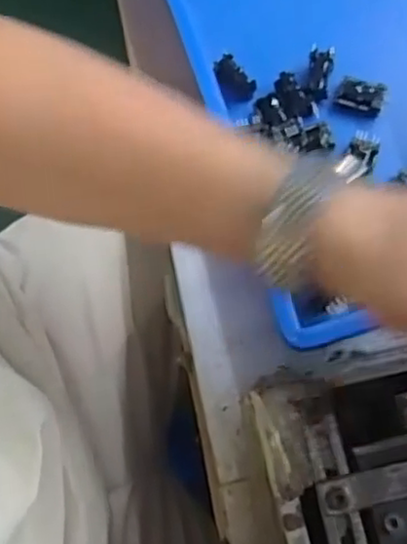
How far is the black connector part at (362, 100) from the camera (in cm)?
43.4
